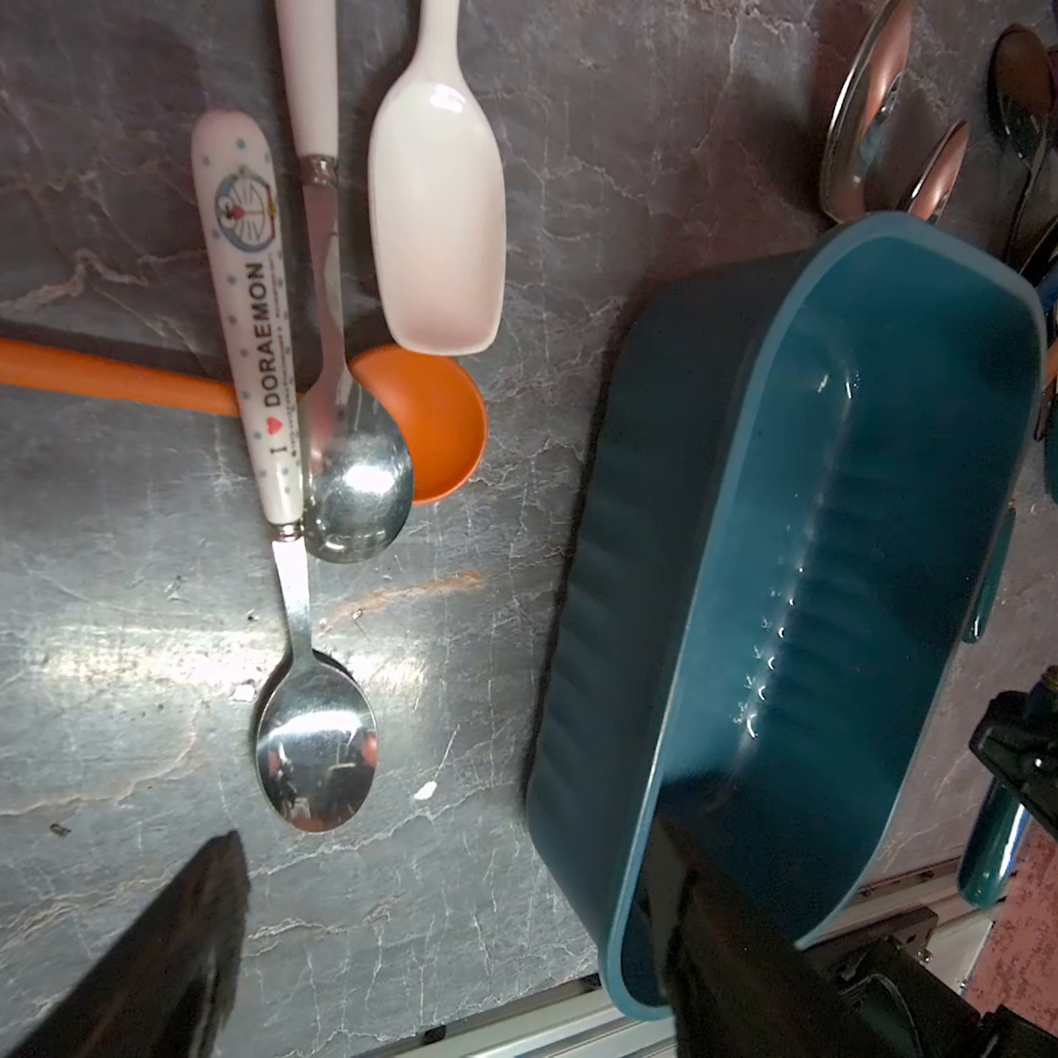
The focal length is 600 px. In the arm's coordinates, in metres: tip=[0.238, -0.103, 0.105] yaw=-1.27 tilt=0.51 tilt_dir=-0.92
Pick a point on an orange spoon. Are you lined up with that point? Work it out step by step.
Orange spoon: pixel (423, 387)
Spot straight below the gripper: (307, 633)
Error right in the picture ≈ 0.035 m
Error up in the picture ≈ 0.061 m
Picture right, in the arm's axes = (cos(yaw), sin(yaw)) = (cos(-1.27), sin(-1.27)) = (0.296, -0.955)
Picture up, in the arm's axes = (-sin(yaw), cos(yaw)) = (0.955, 0.296)
Move = error right × picture right + error up × picture up = 0.035 × (0.296, -0.955) + 0.061 × (0.955, 0.296) = (0.069, -0.015) m
Goal = tip + move = (0.238, -0.103) + (0.069, -0.015) = (0.307, -0.118) m
Distance to move = √(0.069² + (-0.015)²) = 0.071 m
Lined up (within 0.02 m)? 0.071 ≥ 0.02, so no
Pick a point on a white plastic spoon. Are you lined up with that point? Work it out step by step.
White plastic spoon: pixel (435, 163)
Spot straight below the gripper: (307, 633)
Error right in the picture ≈ 0.039 m
Error up in the picture ≈ 0.112 m
Picture right, in the arm's axes = (cos(yaw), sin(yaw)) = (cos(-1.27), sin(-1.27)) = (0.296, -0.955)
Picture up, in the arm's axes = (-sin(yaw), cos(yaw)) = (0.955, 0.296)
Move = error right × picture right + error up × picture up = 0.039 × (0.296, -0.955) + 0.112 × (0.955, 0.296) = (0.119, -0.004) m
Goal = tip + move = (0.238, -0.103) + (0.119, -0.004) = (0.357, -0.107) m
Distance to move = √(0.119² + (-0.004)²) = 0.119 m
Lined up (within 0.02 m)? 0.119 ≥ 0.02, so no
